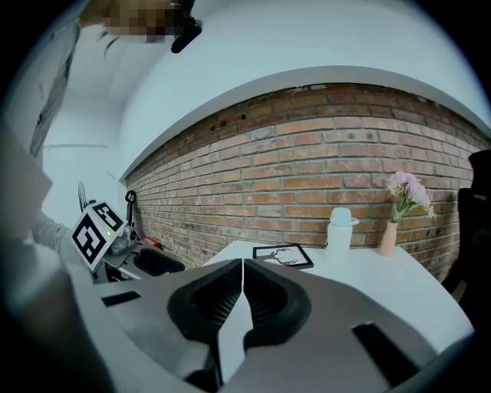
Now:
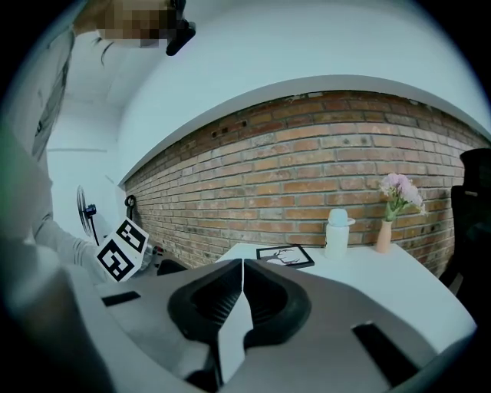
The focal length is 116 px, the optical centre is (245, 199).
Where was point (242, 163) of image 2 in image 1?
[240, 158]
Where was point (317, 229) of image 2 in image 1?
[318, 229]
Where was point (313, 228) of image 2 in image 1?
[314, 227]
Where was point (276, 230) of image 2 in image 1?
[275, 228]
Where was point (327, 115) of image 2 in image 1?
[330, 108]
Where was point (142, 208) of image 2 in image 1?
[142, 203]
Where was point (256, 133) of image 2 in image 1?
[256, 127]
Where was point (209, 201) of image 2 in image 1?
[207, 197]
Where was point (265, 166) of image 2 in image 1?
[264, 161]
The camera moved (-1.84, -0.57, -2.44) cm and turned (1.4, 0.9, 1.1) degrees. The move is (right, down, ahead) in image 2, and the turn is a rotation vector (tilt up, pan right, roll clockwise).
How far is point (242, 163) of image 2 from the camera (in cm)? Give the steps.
In image 1: (240, 158)
Lens distortion: small
Without the rotation = (240, 158) rotated by (-1.4, -0.9, -1.1) degrees = (237, 161)
Disparity in x = 237 - 242 = -5 px, too small to triangulate
Estimated depth ≈ 56.0 cm
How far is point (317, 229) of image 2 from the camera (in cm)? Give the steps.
In image 1: (318, 229)
Lens distortion: too large to triangulate
Estimated depth ≈ 44.4 cm
